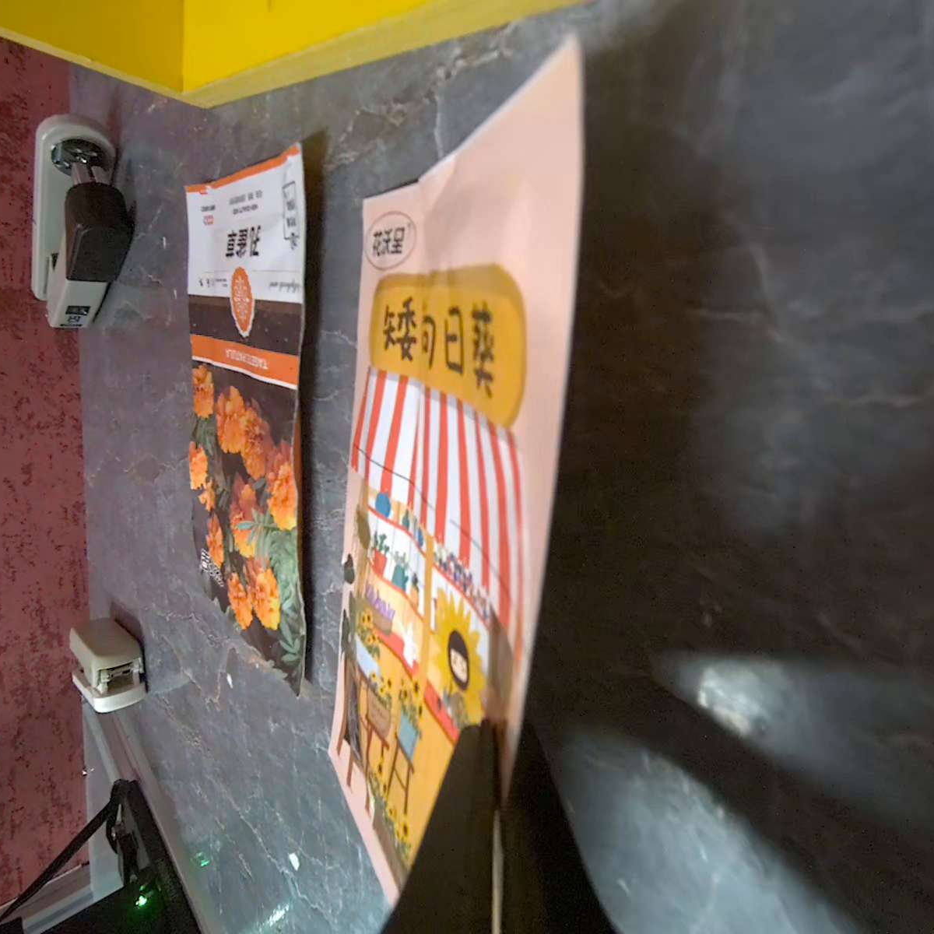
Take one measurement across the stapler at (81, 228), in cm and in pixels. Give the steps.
Actual size ≈ 13.9 cm
Edge pixels: (80, 327), (84, 118)
Size in the image = √((84 - 80)² + (327 - 118)²) = 209 px
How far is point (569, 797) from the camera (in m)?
0.074
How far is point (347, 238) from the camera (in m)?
0.155
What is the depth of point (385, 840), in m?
0.141
